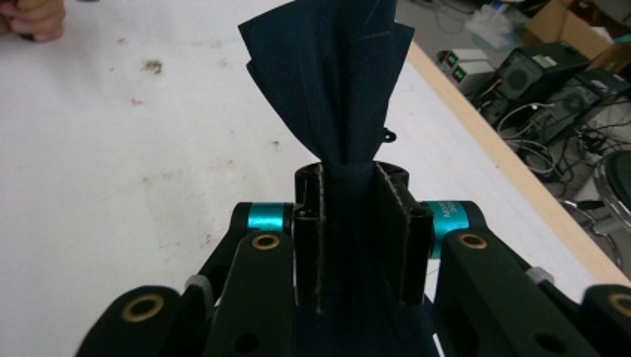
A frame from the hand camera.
The picture puts the cloth at (335, 82) at a depth of 4.1 inches.
The picture puts the spot at pixel (292, 217) at a depth of 3.3 inches.
The picture puts the spot at pixel (37, 67) at a depth of 11.9 inches.
The picture puts the spot at pixel (509, 201) at a depth of 13.8 inches.
